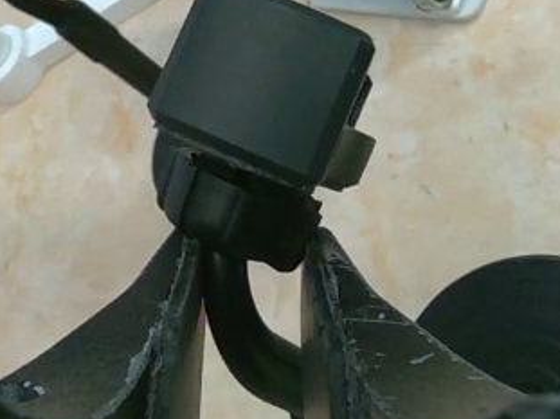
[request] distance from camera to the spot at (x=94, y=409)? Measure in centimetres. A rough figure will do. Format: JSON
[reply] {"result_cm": 7}
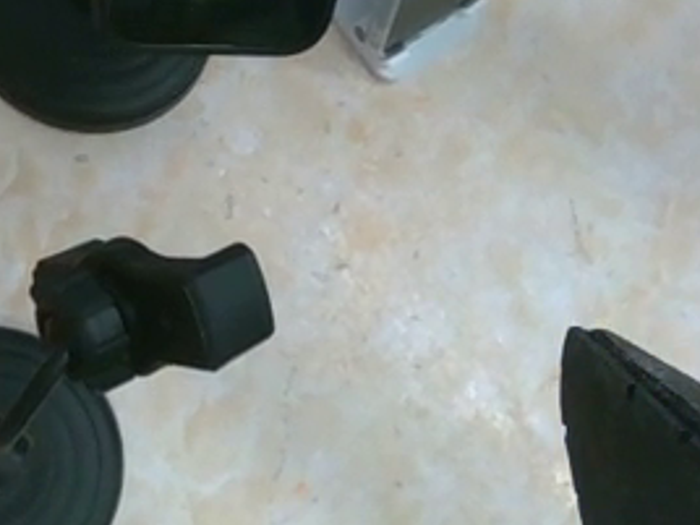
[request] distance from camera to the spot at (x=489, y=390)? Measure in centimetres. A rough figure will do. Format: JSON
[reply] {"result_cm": 52}
